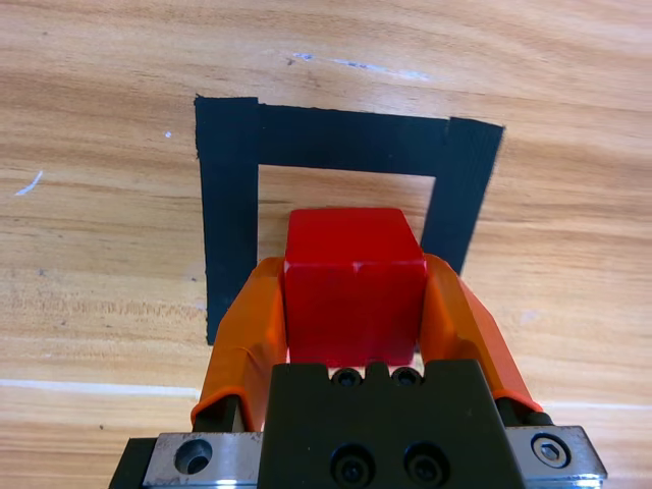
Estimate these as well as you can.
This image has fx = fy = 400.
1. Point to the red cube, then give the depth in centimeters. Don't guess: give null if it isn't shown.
column 351, row 307, 11.7cm
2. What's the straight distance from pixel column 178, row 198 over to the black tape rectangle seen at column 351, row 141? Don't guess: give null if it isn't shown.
approximately 6.4cm
